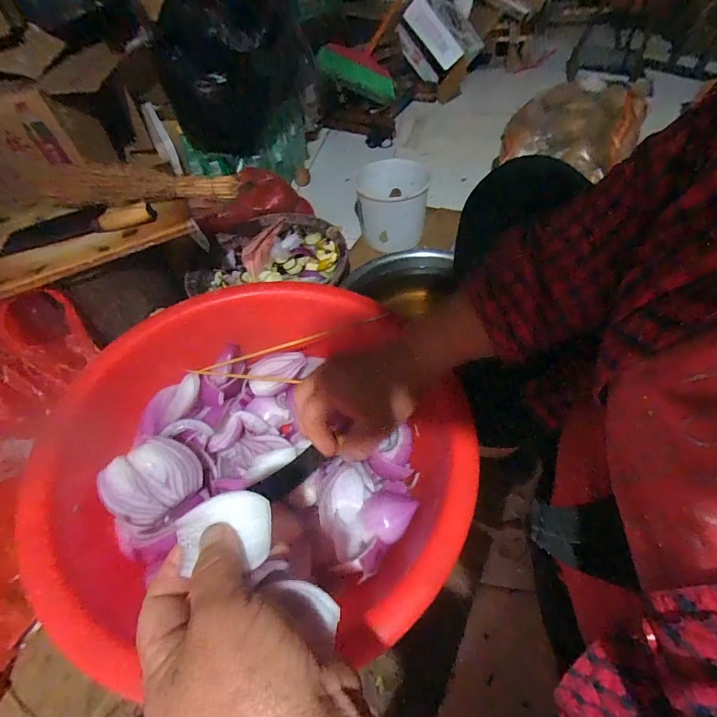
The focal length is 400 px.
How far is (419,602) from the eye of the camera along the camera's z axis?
10.51 inches

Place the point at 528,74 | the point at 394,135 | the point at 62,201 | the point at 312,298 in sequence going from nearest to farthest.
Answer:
1. the point at 312,298
2. the point at 62,201
3. the point at 394,135
4. the point at 528,74

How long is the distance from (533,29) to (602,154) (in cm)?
110.1

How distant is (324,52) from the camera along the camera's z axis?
4.176 feet

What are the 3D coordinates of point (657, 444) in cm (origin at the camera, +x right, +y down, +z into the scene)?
(12.0, 3.5, 16.1)

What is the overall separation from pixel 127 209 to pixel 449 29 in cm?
131.7

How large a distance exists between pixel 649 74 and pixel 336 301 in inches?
66.70

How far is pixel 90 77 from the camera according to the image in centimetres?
94.5

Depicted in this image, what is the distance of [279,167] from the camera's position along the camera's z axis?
1121mm

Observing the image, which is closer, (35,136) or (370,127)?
(35,136)

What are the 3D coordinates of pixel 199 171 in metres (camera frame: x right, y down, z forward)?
(-0.428, -0.505, 1.077)

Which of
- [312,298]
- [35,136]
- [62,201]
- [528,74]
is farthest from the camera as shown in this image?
[528,74]

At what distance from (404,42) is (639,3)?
0.87 metres

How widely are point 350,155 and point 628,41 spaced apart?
112.6cm

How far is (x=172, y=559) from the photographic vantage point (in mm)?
220

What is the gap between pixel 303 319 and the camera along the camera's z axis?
1.504 feet

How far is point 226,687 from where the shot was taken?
0.504 feet

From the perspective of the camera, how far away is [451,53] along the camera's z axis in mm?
1399

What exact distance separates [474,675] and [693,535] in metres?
0.48

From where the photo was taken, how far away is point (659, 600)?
0.481 feet

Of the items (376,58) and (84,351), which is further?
(376,58)

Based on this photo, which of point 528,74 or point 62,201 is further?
point 528,74

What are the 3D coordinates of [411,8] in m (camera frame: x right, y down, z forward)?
(0.173, -1.147, 1.310)
